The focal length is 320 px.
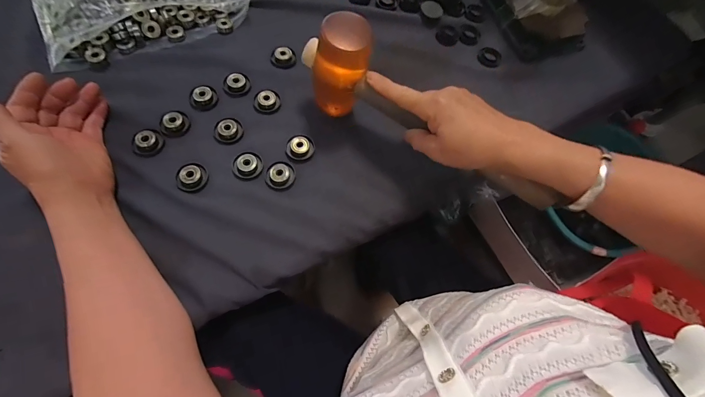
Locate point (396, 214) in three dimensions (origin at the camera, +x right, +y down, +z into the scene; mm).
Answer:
(51, 18, 374)

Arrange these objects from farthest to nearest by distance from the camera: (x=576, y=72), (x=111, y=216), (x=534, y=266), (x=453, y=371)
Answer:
(x=534, y=266) → (x=576, y=72) → (x=111, y=216) → (x=453, y=371)

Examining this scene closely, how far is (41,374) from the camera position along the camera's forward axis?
11.99 inches

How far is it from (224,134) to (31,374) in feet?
0.944

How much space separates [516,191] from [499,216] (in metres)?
0.373

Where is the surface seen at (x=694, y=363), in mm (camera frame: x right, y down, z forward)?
(170, 82, 161)

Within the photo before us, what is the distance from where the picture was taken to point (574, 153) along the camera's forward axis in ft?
0.905

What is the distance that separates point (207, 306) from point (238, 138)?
7.52 inches

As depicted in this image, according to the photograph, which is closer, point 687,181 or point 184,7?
point 687,181

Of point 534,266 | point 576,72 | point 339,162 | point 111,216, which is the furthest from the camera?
point 534,266

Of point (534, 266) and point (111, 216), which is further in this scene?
point (534, 266)

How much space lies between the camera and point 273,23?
0.454 m

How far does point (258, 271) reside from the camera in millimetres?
323

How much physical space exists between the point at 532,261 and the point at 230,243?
593mm

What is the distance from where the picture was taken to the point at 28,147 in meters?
0.286

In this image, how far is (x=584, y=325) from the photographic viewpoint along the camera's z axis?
0.212 meters

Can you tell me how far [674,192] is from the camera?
263 mm

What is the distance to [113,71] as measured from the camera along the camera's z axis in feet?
1.338

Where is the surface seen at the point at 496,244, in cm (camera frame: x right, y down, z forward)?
(32.9, 10.4, 74.4)

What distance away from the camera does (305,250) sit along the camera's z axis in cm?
33.7

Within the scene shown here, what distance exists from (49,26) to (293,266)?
1.404ft

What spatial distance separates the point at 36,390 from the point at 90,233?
0.152 meters

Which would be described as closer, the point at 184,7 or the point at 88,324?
the point at 88,324
